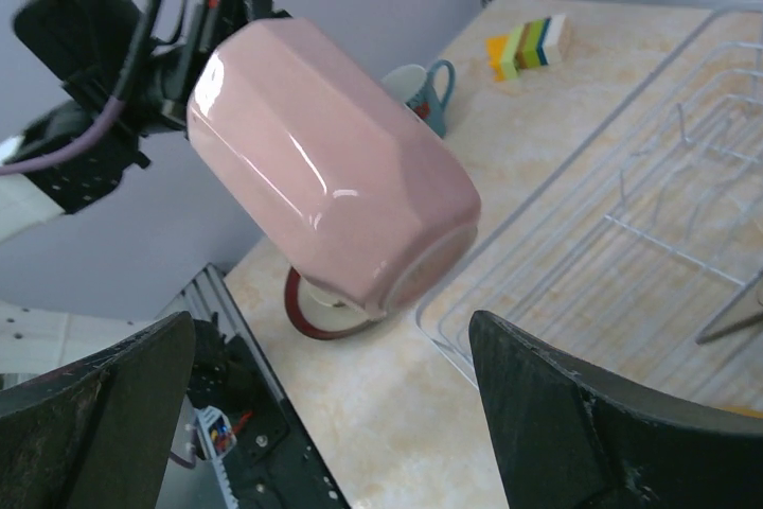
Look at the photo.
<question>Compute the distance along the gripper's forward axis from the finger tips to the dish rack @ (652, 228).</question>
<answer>231mm in the pointing direction.</answer>
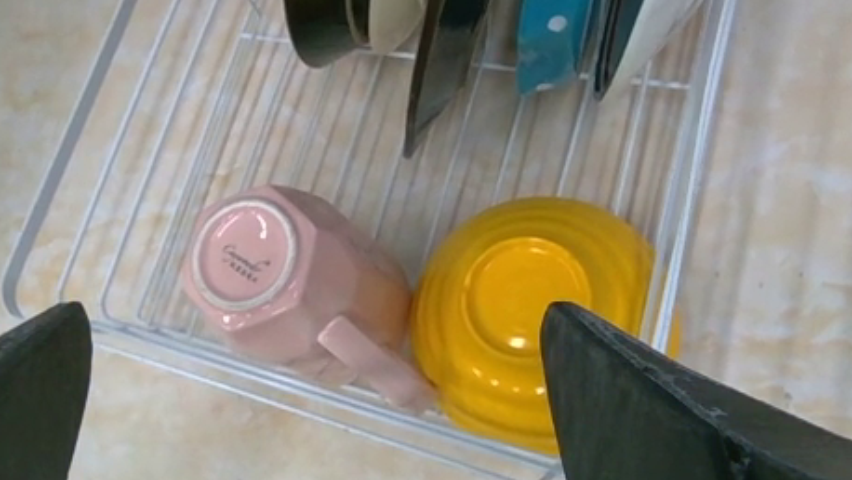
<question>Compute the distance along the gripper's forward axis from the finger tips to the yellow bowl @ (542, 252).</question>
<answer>131mm in the pointing direction.</answer>
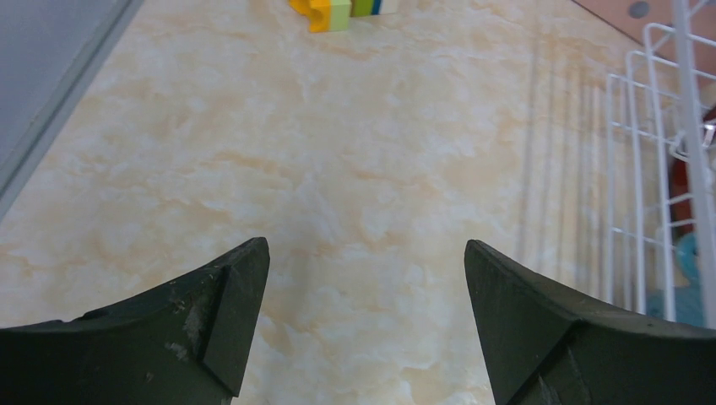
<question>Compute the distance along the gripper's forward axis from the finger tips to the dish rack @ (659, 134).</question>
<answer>216mm in the pointing direction.</answer>
